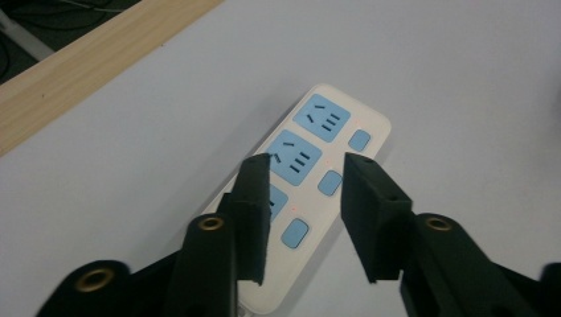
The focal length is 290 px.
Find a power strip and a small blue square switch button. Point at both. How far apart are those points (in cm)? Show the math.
Power strip: pixel (330, 127), depth ≈ 21.5 cm
Small blue square switch button: pixel (297, 230), depth ≈ 18.1 cm
Difference across the image ≈ 7.4 cm
Depth difference = 21.5 - 18.1 = 3.4 cm
Straight-line distance = √(difference across the image² + depth difference²) = √(7.4² + 3.4²) = 8.1 cm
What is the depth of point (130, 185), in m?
0.218
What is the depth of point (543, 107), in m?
0.274
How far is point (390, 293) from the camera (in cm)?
19.4
